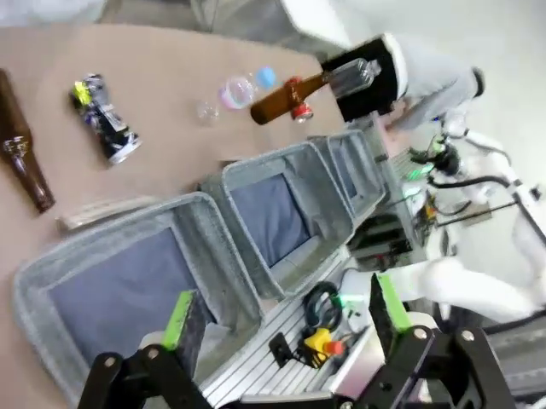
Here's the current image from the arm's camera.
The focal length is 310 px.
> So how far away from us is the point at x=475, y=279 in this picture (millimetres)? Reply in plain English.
The depth of the point at x=475, y=279 is 687 mm.
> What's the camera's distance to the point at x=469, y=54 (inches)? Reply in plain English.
The point at x=469, y=54 has a depth from the camera of 94 in.
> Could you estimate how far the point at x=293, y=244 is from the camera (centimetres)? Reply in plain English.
Looking through the camera, the point at x=293, y=244 is about 65 cm away.
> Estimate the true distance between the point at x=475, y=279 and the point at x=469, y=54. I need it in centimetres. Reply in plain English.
The actual distance between the point at x=475, y=279 and the point at x=469, y=54 is close to 284 cm.
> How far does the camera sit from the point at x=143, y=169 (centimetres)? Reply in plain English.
The camera sees the point at x=143, y=169 at a depth of 44 cm.
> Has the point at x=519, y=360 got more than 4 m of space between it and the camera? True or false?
False
